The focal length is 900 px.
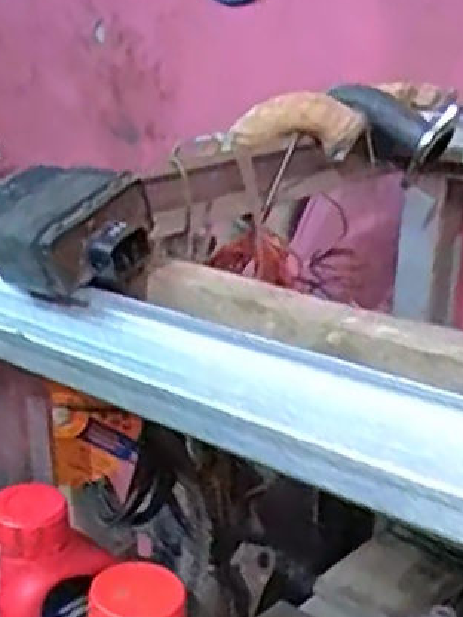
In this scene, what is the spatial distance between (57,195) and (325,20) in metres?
0.66

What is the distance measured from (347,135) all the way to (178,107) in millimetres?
426

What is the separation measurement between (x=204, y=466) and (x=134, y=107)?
64.2cm

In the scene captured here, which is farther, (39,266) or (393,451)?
(39,266)

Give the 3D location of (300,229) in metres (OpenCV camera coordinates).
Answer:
(0.063, -0.072, 0.872)

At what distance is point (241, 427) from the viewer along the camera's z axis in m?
0.31

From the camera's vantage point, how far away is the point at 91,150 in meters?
1.21

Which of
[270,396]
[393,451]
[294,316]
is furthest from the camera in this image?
[294,316]

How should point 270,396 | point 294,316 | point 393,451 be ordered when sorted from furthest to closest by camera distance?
1. point 294,316
2. point 270,396
3. point 393,451

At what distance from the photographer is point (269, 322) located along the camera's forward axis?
1.127 feet

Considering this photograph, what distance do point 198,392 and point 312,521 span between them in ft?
2.28

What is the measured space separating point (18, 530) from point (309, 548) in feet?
1.86

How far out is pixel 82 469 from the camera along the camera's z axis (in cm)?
58.6

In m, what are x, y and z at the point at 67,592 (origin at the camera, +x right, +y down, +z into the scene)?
(-0.091, 0.159, 0.486)

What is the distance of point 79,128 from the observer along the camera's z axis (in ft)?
3.98

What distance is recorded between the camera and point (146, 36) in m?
1.11

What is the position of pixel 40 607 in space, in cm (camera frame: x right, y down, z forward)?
(-10.6, 16.6, 48.1)

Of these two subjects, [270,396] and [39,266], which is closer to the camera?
[270,396]

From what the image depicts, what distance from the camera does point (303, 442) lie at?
29.2 centimetres

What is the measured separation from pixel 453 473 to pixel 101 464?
14.27 inches

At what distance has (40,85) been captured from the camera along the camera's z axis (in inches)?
48.42

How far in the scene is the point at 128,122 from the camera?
116.4 centimetres
